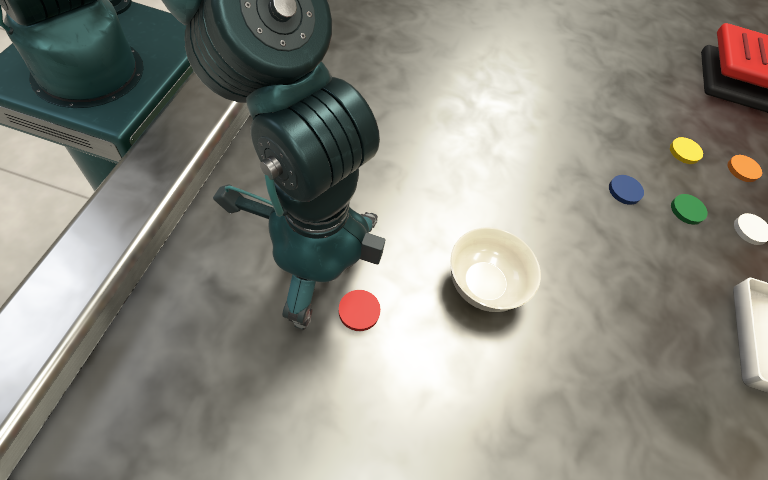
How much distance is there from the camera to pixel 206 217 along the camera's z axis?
0.647m

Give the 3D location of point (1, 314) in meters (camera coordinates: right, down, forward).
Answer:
(-0.399, 0.078, 0.501)

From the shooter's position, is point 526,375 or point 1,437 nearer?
point 1,437

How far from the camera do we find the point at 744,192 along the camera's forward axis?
0.788 meters

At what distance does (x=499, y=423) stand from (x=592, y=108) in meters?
0.586

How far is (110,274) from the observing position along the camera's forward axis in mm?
538

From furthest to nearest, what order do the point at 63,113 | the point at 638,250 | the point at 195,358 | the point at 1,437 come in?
the point at 63,113, the point at 638,250, the point at 195,358, the point at 1,437

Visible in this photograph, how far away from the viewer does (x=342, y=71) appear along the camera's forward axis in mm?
826

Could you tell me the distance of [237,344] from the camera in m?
0.564

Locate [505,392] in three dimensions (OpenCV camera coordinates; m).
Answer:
(0.144, 0.181, 0.571)

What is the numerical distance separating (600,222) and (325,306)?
430 mm

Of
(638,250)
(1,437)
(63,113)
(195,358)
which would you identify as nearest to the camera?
(1,437)

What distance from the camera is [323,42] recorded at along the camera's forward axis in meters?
0.320

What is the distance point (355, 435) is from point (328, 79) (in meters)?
0.376

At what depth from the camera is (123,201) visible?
1.927 ft

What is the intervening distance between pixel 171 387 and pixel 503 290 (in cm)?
41.7

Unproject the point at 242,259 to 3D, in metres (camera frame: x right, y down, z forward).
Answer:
(-0.183, 0.025, 0.621)

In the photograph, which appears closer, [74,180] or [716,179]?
[716,179]

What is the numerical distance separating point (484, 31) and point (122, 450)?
2.920 ft

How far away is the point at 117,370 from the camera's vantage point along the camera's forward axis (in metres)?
0.533

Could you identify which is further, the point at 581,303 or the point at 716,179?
the point at 716,179

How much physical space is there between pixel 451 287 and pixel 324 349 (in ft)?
0.606

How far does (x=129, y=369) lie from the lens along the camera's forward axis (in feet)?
1.756
